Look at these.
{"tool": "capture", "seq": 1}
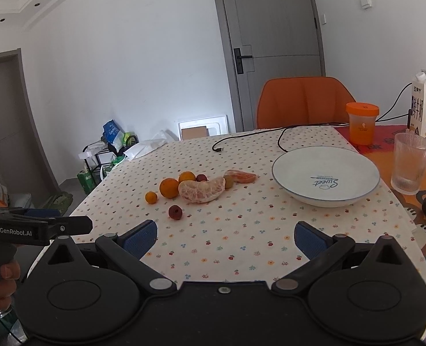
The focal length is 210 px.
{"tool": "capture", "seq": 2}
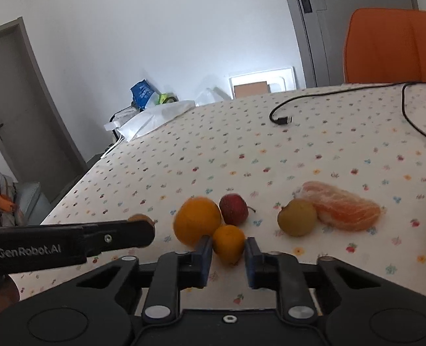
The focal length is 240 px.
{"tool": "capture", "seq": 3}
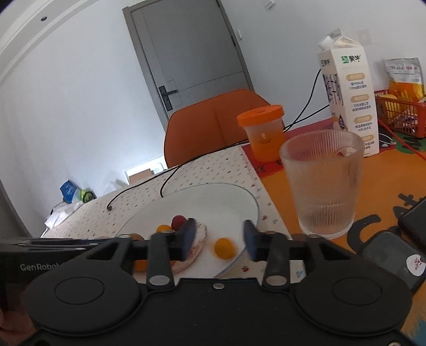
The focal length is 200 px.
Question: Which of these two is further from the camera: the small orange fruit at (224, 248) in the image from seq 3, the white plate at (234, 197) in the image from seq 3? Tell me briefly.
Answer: I'd go with the white plate.

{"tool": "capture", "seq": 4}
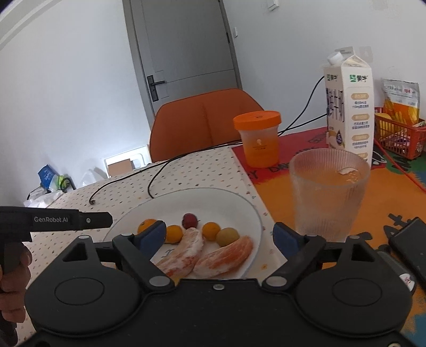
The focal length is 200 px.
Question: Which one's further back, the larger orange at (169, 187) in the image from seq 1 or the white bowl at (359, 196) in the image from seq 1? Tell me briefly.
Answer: Probably the larger orange.

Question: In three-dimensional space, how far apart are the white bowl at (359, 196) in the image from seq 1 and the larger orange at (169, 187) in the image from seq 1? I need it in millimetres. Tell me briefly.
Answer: Roughly 339 mm in a straight line.

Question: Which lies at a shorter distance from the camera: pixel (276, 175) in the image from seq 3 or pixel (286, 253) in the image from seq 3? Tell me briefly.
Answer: Pixel (286, 253) in the image from seq 3 is closest.

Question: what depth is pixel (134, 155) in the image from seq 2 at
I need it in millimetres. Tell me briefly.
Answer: Roughly 410 mm.

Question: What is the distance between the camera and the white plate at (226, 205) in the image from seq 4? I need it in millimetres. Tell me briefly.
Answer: Close to 271 mm.

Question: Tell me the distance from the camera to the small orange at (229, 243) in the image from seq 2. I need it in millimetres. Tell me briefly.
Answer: Close to 131 mm.

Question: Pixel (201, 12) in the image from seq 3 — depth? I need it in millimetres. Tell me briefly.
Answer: Around 1359 mm.

